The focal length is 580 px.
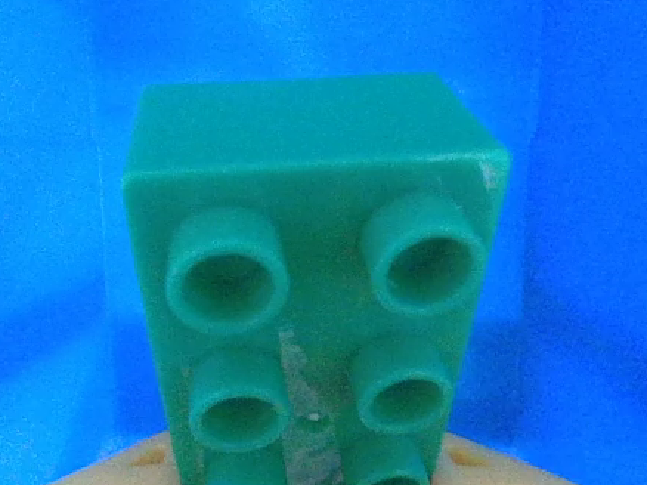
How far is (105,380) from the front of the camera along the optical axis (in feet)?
0.579

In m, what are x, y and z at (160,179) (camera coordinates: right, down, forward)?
(-0.014, -0.005, 0.048)

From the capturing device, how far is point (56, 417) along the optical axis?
14.7 cm

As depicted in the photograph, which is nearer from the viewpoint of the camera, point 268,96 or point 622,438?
point 268,96

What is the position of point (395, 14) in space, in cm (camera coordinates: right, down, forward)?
(2.0, -6.3, 16.2)

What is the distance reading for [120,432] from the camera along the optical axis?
0.599ft

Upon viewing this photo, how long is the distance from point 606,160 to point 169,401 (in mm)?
101

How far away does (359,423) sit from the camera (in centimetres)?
6.9

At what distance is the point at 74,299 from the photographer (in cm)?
15.8

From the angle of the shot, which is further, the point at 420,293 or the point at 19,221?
the point at 19,221

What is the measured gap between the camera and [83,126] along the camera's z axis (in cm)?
16.5

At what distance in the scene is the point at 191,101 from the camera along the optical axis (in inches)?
2.35

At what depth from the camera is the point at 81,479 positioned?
7.2 cm

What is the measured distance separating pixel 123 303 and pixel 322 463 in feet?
0.403

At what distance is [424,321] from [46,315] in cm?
11.6

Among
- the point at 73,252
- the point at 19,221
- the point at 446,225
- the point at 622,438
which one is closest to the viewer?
the point at 446,225

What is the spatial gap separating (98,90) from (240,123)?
0.431 ft

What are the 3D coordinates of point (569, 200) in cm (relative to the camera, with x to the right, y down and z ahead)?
(5.8, -1.0, 13.8)

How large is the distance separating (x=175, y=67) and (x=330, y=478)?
0.430 ft

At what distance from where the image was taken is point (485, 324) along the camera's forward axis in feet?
0.564

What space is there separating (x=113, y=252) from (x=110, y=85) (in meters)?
0.050

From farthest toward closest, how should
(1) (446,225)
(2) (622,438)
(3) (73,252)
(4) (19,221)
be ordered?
(3) (73,252), (4) (19,221), (2) (622,438), (1) (446,225)

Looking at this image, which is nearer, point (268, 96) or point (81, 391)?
point (268, 96)
